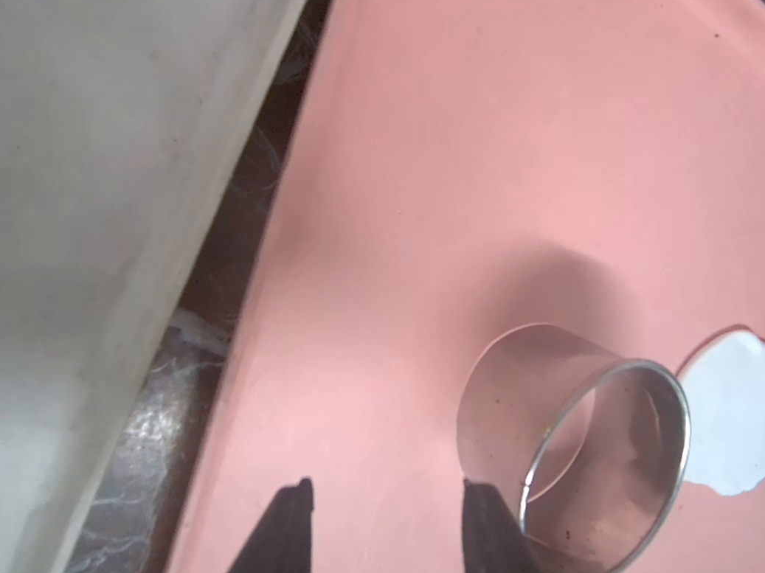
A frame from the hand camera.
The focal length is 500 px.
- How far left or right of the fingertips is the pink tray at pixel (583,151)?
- Right by 6.6 centimetres.
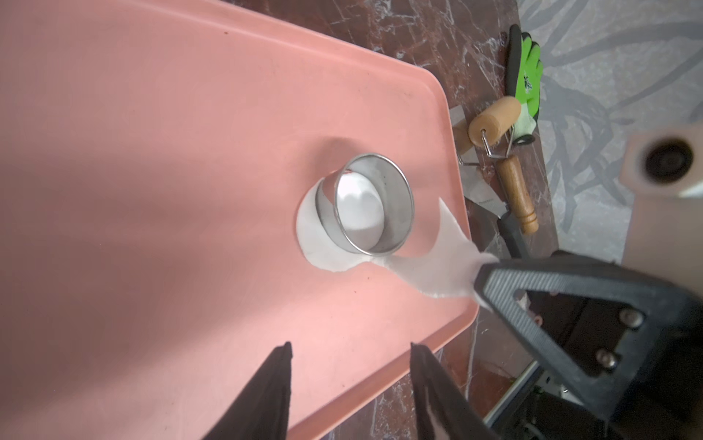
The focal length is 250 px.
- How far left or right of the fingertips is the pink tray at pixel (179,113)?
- Left by 9.9 centimetres.
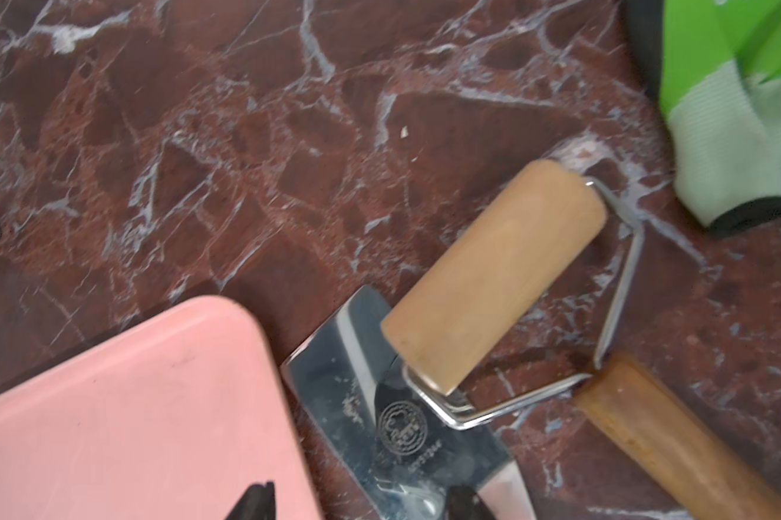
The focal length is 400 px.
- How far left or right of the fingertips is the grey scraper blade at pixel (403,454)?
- Right by 2.0 centimetres.
